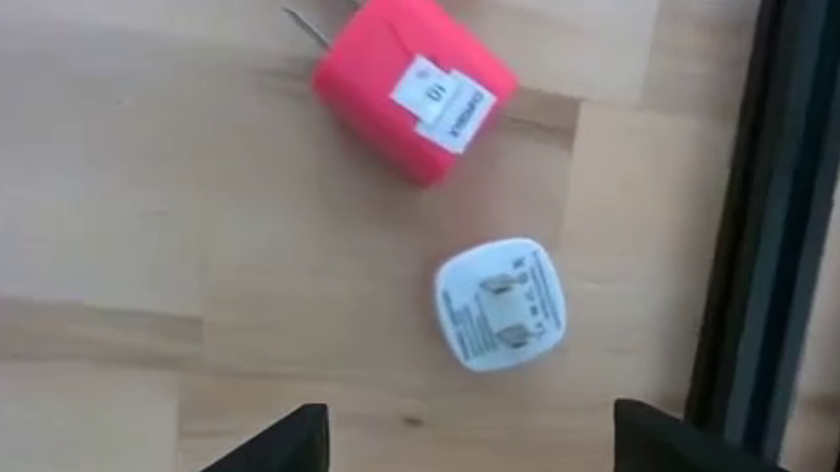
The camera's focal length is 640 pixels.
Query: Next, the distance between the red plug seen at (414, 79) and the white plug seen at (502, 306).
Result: 5.6 centimeters
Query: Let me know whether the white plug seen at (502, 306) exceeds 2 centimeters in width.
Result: Yes
